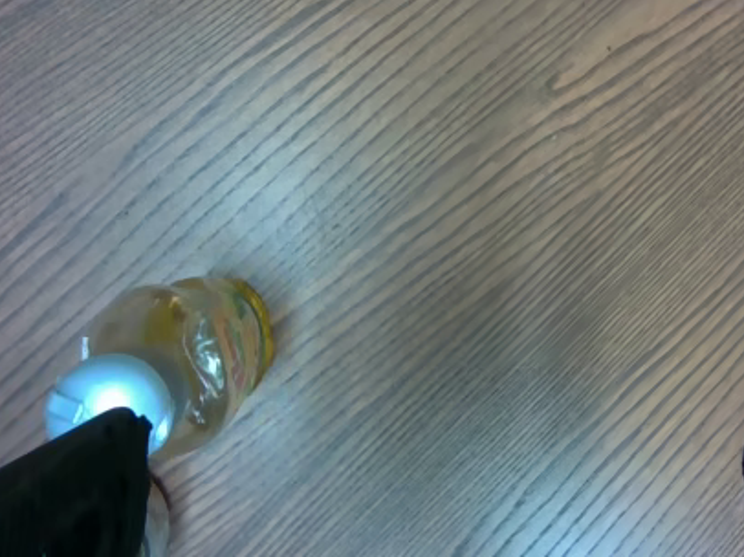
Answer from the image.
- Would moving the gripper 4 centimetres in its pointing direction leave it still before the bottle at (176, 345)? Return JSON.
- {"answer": true}
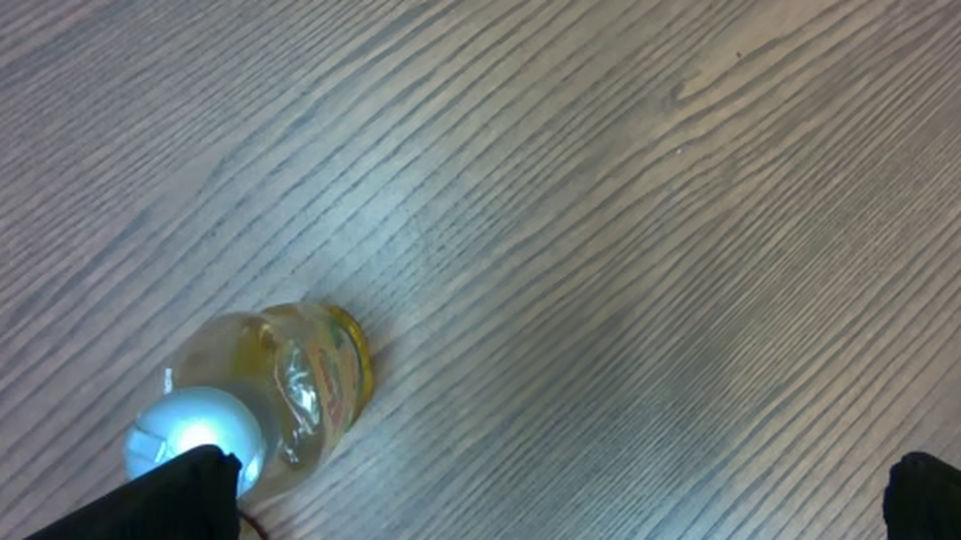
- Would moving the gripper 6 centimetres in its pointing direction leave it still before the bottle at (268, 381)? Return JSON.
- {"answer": true}
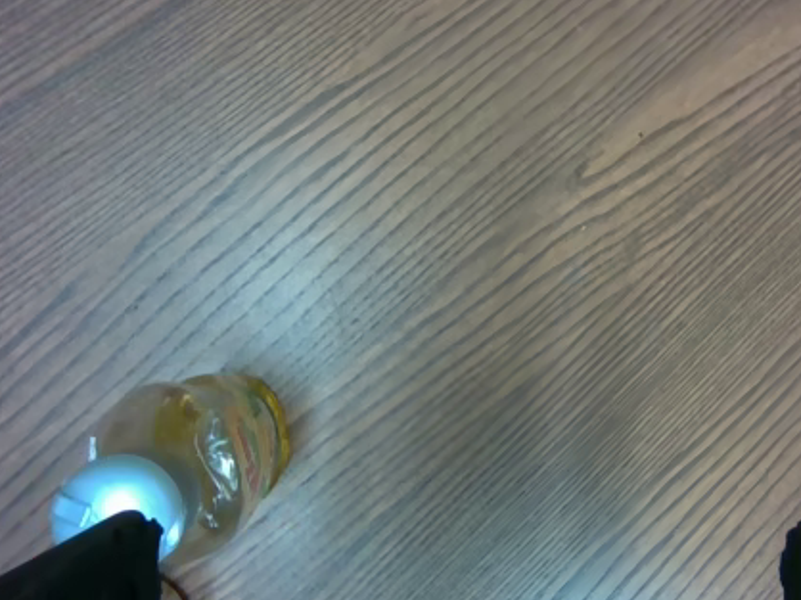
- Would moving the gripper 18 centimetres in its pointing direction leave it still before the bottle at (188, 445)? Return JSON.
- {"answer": false}
